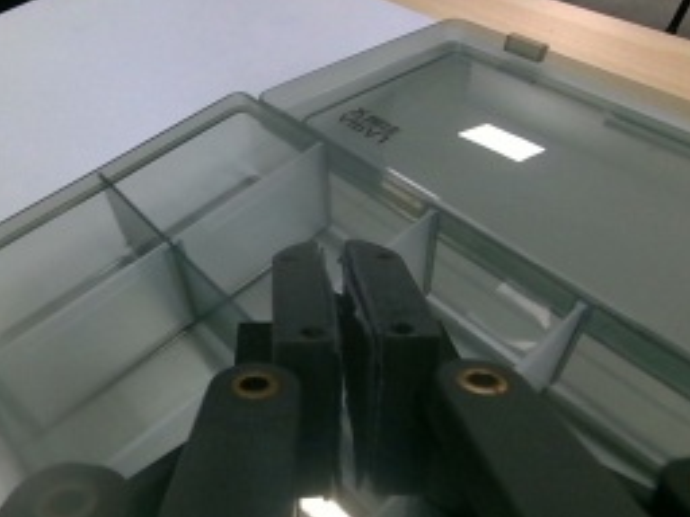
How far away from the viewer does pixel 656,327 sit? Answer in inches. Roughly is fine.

8

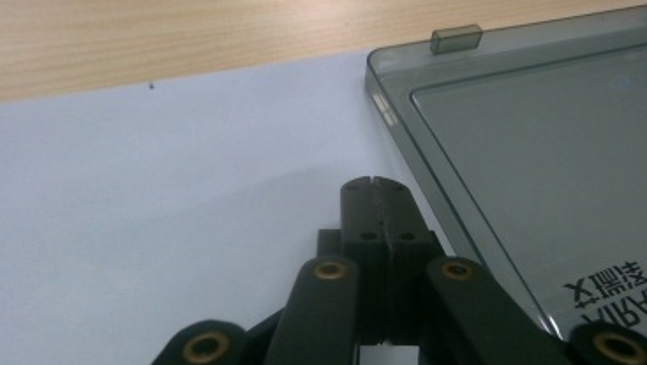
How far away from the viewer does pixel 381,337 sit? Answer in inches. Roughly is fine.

3

